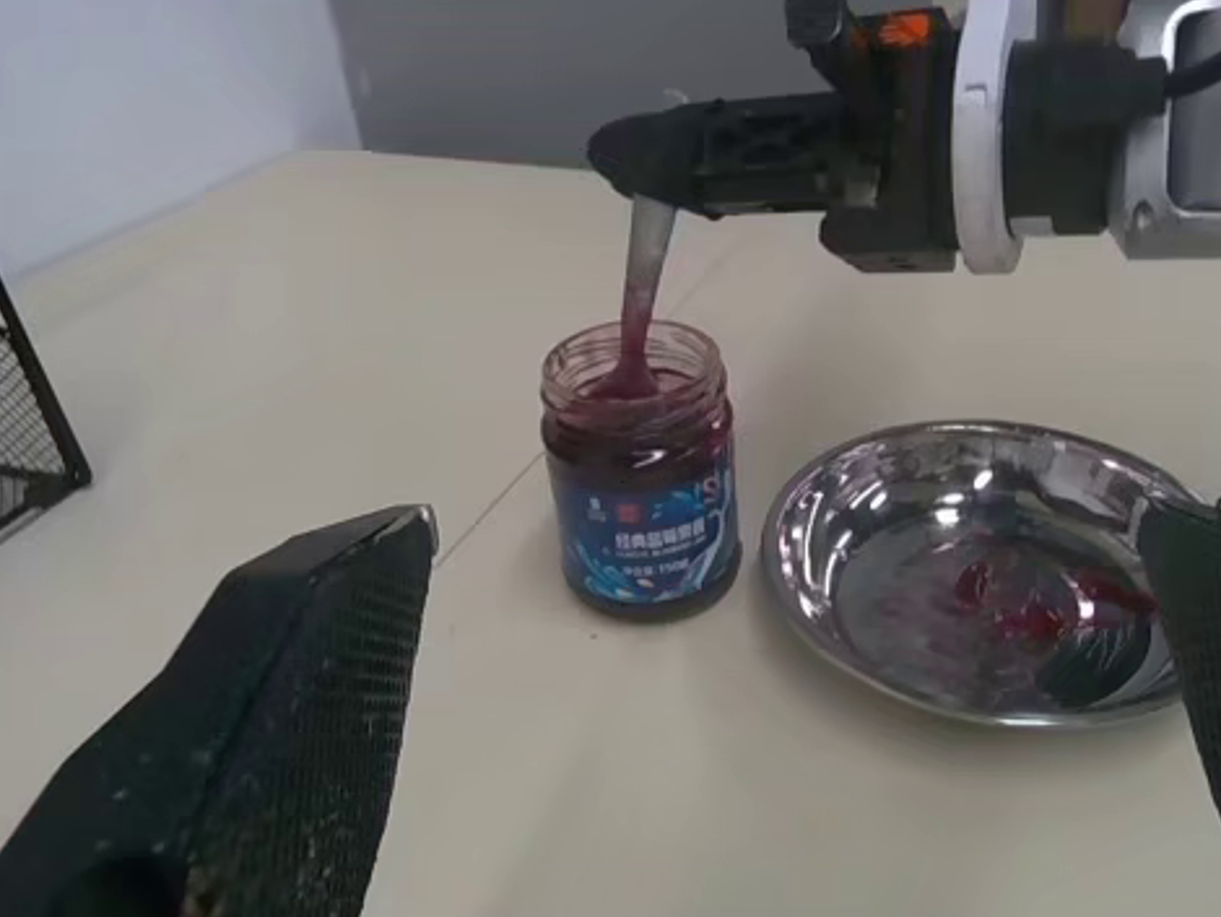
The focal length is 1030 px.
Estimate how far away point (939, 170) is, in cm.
24.5
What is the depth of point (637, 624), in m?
0.32
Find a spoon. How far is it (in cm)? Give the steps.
Position in the image: (645, 281)
Edge pixels: (626, 399), (648, 198)
Size in the image = √((648 - 626)² + (399 - 198)²) = 202 px
Real size ≈ 5.8 cm
Distance from the camera = focal length × real size / size in the image = 1030 × 5.8 / 202 = 29.6 cm
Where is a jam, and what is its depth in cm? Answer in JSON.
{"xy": [629, 375], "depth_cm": 29.9}
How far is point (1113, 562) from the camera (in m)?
0.33
